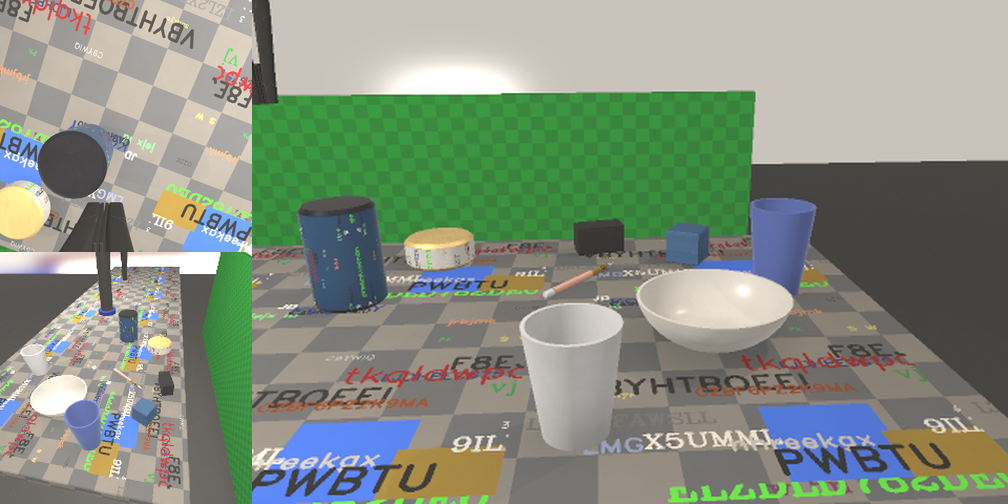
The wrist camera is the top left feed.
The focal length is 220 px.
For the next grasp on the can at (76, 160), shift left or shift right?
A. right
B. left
B
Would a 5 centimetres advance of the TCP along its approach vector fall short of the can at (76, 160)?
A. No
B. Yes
B
